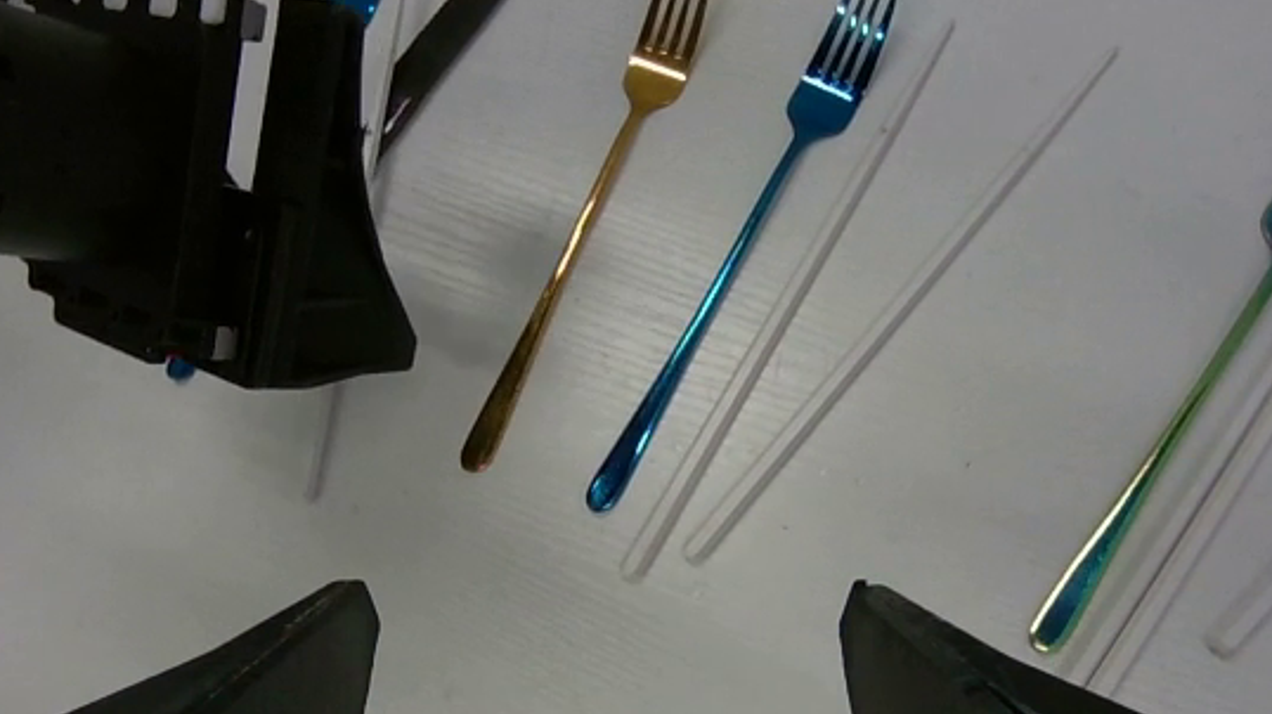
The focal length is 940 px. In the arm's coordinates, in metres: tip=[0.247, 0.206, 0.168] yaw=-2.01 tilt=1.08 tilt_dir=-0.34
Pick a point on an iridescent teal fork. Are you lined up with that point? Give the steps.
Iridescent teal fork: pixel (828, 98)
Spot straight below the gripper: (704, 642)
Error right in the image ≈ 0.051 m
Error up in the image ≈ 0.192 m
Image right, in the arm's axes = (cos(yaw), sin(yaw)) = (cos(-2.01), sin(-2.01)) = (-0.425, -0.905)
Image up, in the arm's axes = (-sin(yaw), cos(yaw)) = (0.905, -0.425)
Move = error right × image right + error up × image up = 0.051 × (-0.425, -0.905) + 0.192 × (0.905, -0.425) = (0.152, -0.128) m
Target = tip + move = (0.247, 0.206) + (0.152, -0.128) = (0.399, 0.078) m
Distance to move = √(0.152² + (-0.128)²) = 0.199 m
Lined up (within 0.02 m)? 0.199 ≥ 0.02, so no
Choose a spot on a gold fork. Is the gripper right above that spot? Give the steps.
Gold fork: pixel (660, 65)
Spot straight below the gripper: (704, 642)
Error right in the image ≈ -0.010 m
Error up in the image ≈ 0.214 m
Image right, in the arm's axes = (cos(yaw), sin(yaw)) = (cos(-2.01), sin(-2.01)) = (-0.425, -0.905)
Image up, in the arm's axes = (-sin(yaw), cos(yaw)) = (0.905, -0.425)
Move = error right × image right + error up × image up = -0.010 × (-0.425, -0.905) + 0.214 × (0.905, -0.425) = (0.198, -0.082) m
Target = tip + move = (0.247, 0.206) + (0.198, -0.082) = (0.445, 0.124) m
Distance to move = √(0.198² + (-0.082)²) = 0.214 m
Lined up (within 0.02 m)? 0.214 ≥ 0.02, so no
